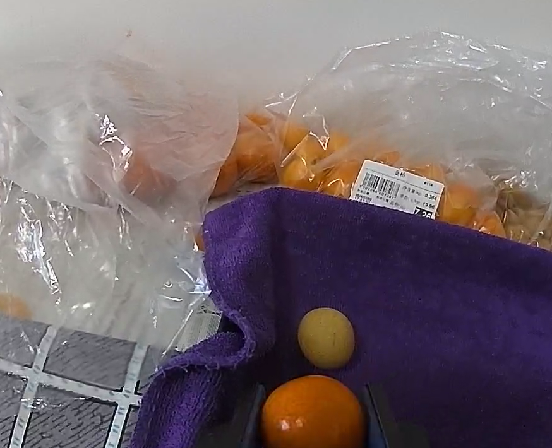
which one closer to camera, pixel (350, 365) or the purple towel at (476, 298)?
pixel (350, 365)
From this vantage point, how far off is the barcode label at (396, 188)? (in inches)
approximately 9.7in
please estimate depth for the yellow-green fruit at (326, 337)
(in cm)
approximately 14.6cm
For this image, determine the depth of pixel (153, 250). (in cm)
approximately 17.3cm
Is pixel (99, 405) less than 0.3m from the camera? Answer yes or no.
yes
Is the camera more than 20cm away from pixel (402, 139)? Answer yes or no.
yes
